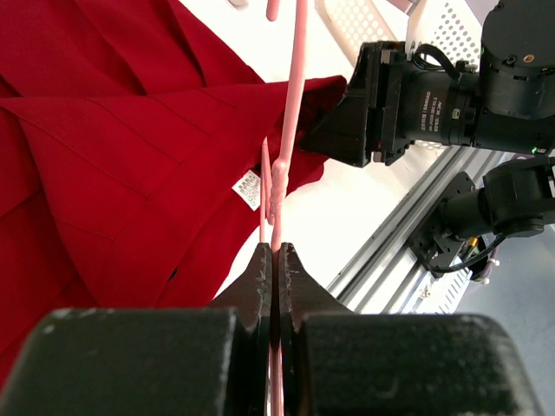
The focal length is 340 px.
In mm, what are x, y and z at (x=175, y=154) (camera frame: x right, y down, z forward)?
(-88, -47, 283)

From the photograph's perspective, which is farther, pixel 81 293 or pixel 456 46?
pixel 456 46

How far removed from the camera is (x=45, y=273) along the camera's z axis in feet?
0.82

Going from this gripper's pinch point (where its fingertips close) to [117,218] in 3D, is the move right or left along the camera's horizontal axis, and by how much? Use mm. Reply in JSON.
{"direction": "left", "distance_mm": 118}

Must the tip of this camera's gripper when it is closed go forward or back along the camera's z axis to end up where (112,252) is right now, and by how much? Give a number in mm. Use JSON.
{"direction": "forward", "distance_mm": 93}

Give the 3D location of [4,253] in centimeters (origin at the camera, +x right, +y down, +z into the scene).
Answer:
(-19.9, 3.1, 24.2)

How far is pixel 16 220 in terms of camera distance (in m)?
0.25

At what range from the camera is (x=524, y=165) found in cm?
39.0

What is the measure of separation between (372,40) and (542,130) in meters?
0.30

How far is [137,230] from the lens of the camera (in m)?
0.25

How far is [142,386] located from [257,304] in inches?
2.05

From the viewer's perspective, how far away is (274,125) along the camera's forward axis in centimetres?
34.1

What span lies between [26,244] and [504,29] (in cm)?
34.4

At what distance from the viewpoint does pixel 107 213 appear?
0.25m

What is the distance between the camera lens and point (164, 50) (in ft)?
1.14

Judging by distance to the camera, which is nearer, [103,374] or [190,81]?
[103,374]

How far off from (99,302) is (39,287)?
1.80 inches

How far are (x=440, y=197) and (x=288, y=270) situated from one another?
47.2 centimetres

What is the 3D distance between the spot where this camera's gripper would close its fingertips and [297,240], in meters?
0.23

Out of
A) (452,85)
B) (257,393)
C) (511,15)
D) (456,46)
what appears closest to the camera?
(257,393)

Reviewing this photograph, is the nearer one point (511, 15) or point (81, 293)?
point (511, 15)

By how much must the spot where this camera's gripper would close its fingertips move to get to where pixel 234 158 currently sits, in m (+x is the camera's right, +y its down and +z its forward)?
(-0.039, -0.064, 0.152)

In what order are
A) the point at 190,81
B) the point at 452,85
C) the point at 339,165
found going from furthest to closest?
the point at 339,165, the point at 190,81, the point at 452,85

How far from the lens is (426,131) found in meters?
0.27

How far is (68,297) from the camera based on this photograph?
10.04 inches

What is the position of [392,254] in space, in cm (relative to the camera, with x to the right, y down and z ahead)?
(14.4, 5.6, 43.6)

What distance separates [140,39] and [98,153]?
0.497 ft
